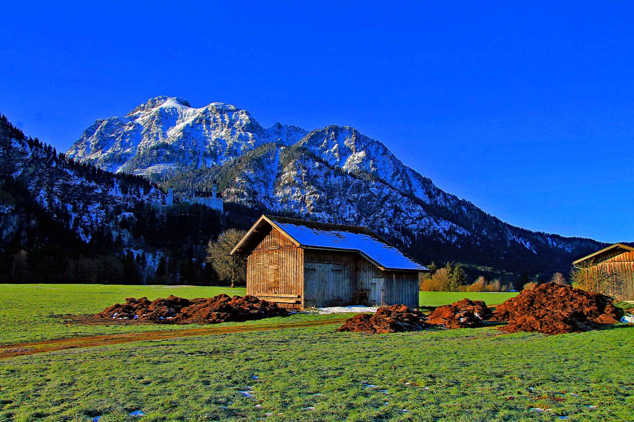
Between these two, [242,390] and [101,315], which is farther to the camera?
[101,315]

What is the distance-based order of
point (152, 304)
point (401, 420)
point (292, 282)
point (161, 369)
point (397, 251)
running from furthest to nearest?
point (397, 251) → point (292, 282) → point (152, 304) → point (161, 369) → point (401, 420)

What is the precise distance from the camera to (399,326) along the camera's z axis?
16625mm

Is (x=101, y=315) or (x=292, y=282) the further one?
(x=292, y=282)

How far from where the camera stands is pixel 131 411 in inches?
245

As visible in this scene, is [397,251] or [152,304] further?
[397,251]

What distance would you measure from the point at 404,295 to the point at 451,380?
23141 millimetres

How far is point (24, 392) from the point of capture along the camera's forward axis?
7.18 meters

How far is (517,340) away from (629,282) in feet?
112

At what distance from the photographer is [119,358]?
33.8 ft

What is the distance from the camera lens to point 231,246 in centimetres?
7175

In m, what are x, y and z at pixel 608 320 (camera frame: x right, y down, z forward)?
(11.93, 4.49, 18.09)

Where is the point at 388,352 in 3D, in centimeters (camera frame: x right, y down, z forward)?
(183, 364, 1134)

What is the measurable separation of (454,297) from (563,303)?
34566 millimetres

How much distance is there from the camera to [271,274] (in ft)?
99.5

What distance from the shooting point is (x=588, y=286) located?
3753 cm

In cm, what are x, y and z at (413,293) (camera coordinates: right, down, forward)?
(692, 592, 3159)

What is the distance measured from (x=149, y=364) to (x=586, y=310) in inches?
677

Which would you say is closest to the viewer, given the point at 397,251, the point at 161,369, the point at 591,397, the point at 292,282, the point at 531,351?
the point at 591,397

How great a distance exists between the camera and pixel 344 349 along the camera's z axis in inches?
465

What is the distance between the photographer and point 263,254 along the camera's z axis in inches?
1236

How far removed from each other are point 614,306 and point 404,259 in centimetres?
1472

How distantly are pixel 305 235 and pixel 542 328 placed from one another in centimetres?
1636
